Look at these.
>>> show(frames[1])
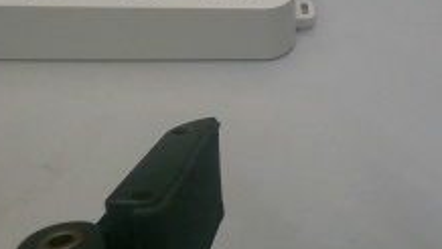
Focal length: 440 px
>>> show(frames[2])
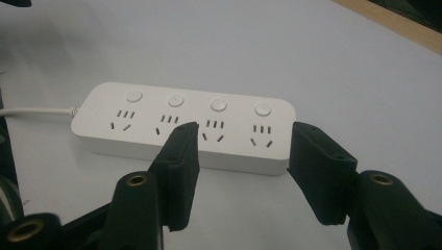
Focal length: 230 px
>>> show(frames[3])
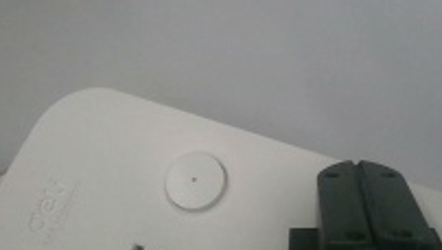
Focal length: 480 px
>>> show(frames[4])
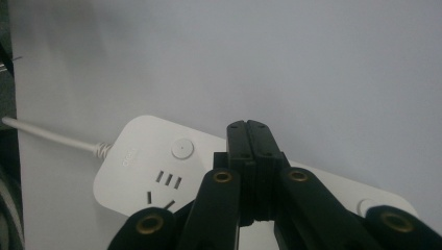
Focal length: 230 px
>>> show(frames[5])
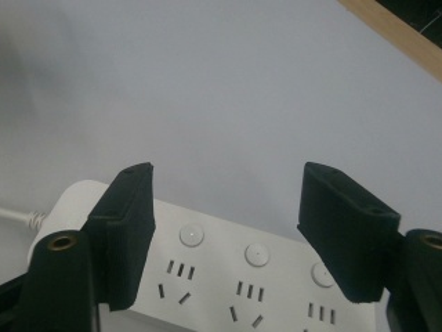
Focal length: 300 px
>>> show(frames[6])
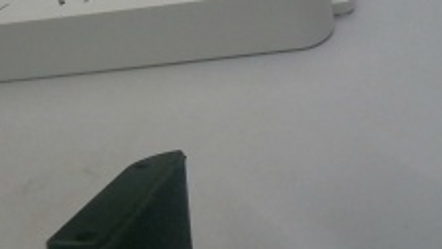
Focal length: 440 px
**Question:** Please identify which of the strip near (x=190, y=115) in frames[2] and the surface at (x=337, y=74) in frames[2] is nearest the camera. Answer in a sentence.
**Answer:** The strip near (x=190, y=115) in frames[2] is the nearer one.

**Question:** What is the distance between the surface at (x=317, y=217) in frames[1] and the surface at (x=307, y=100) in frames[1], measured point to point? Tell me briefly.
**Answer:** Roughly 6.2 cm.

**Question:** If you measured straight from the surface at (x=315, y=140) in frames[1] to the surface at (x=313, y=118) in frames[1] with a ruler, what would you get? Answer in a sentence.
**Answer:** It comes to 1.3 cm.

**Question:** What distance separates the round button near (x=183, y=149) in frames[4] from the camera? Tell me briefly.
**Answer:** About 15.6 cm from the camera.

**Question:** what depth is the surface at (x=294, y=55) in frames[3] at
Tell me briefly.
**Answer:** 16.5 cm.

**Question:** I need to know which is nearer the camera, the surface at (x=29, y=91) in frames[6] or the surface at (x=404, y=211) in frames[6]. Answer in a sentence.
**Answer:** Pretty sure it's the surface at (x=404, y=211) in frames[6].

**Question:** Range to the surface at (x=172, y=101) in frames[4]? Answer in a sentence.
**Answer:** Its depth is about 21.1 cm.

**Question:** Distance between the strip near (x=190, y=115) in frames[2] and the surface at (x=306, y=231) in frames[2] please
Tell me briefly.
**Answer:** Looks like 14.1 cm.

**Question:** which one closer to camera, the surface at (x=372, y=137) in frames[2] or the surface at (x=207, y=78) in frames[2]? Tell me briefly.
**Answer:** Should be the surface at (x=372, y=137) in frames[2].

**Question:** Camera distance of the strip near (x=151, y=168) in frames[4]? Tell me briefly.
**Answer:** Around 15.2 cm.

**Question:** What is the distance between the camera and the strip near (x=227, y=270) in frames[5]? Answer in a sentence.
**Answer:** That's 18.2 cm.

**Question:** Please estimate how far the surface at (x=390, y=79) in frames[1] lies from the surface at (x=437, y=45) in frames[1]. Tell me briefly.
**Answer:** Roughly 4.3 cm.

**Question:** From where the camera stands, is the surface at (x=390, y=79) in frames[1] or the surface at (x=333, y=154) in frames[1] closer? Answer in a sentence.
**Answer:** The surface at (x=333, y=154) in frames[1] sits closer.

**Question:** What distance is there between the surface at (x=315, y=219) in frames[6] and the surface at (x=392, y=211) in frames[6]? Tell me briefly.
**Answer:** Around 2.6 cm.

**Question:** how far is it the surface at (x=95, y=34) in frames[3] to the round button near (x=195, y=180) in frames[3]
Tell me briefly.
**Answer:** Just about 8.8 cm.

